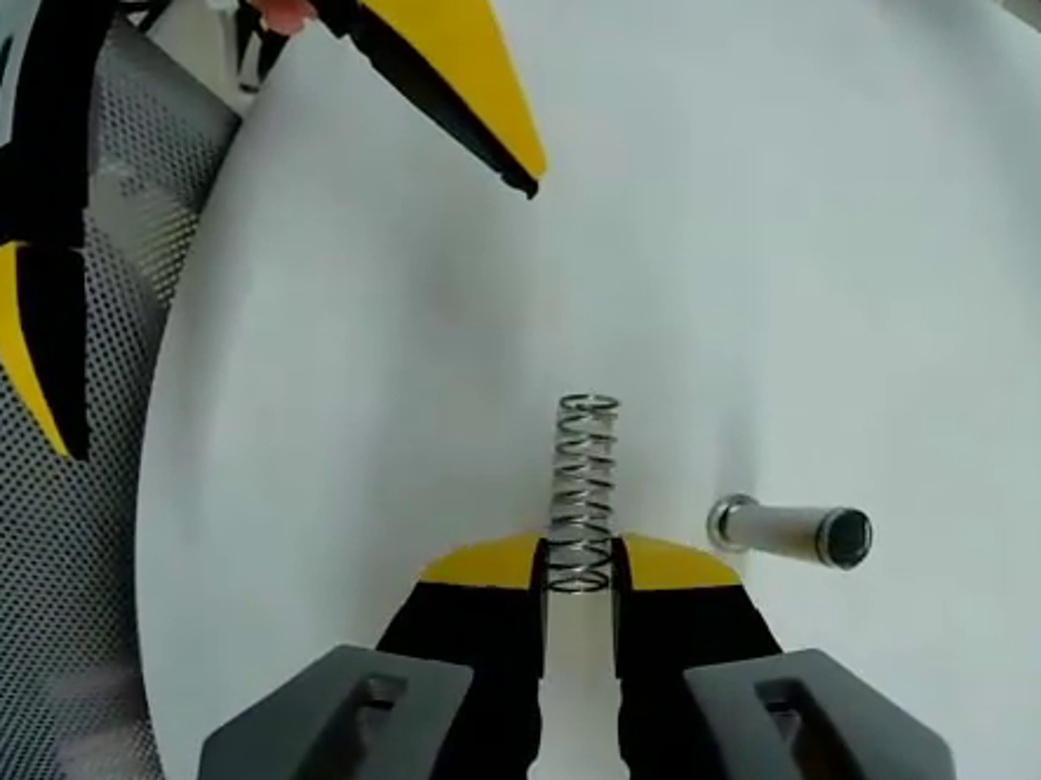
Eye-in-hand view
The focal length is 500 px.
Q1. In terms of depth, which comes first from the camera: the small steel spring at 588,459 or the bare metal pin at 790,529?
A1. bare metal pin

